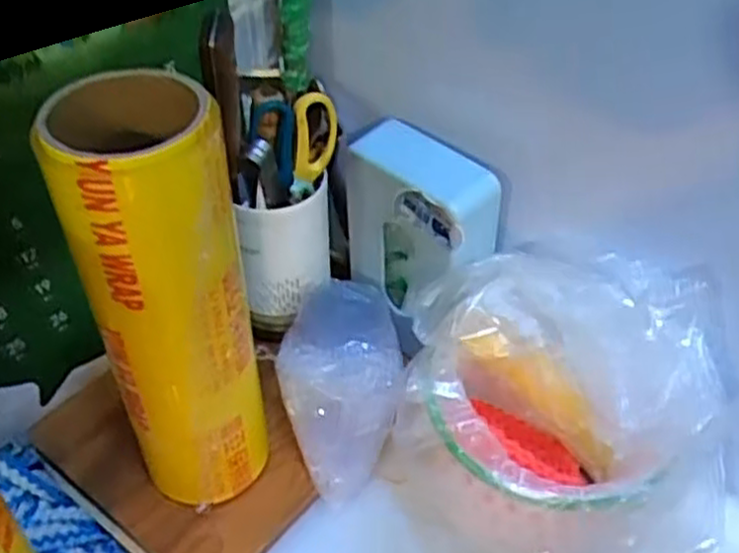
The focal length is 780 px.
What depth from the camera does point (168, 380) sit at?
49.0cm

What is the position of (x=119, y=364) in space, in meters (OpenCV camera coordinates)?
(-0.157, 0.056, 0.490)

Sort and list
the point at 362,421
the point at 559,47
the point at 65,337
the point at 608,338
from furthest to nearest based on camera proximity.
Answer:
the point at 65,337, the point at 362,421, the point at 608,338, the point at 559,47

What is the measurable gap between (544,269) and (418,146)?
0.14 metres

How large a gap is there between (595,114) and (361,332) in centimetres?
23.4

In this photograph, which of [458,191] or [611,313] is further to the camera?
[458,191]

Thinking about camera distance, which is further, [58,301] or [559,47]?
[58,301]

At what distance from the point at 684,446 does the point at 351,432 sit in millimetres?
229

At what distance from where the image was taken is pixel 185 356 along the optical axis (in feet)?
1.56

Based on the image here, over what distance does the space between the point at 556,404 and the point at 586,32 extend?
264mm

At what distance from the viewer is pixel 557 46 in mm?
423

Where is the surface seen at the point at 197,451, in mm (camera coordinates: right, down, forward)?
(-121, 123, 547)

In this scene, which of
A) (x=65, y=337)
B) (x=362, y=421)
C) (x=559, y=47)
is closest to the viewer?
(x=559, y=47)

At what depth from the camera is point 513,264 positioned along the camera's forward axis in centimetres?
53.7

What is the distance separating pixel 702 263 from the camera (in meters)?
0.51

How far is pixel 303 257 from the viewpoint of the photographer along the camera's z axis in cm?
64.0

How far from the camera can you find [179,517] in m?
0.58

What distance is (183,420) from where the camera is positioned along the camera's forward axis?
520 mm

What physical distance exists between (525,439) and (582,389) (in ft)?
0.30

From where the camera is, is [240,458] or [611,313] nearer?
[611,313]

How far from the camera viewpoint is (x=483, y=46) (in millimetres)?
479

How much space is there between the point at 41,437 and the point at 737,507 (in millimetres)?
554

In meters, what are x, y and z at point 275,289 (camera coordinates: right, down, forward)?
(-0.080, 0.011, 0.661)
